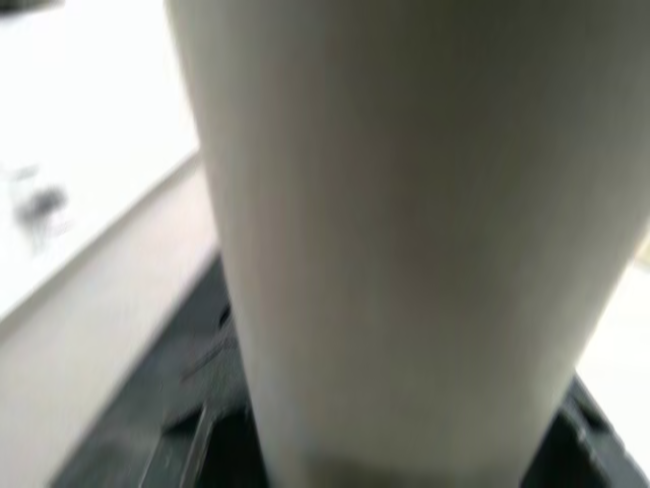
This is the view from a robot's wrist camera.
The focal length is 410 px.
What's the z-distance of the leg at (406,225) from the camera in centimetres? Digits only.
4.0
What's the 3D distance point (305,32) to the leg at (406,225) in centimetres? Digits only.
2.0
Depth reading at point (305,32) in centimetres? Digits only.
3.4
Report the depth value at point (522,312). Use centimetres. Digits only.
4.6
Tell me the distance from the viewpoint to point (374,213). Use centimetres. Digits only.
4.0
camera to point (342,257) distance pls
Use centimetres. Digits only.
4.3
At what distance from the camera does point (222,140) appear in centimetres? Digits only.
4.3
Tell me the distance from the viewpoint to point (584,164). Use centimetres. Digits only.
3.8
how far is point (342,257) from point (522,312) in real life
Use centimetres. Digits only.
2.2
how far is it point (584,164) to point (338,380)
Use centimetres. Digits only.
3.7
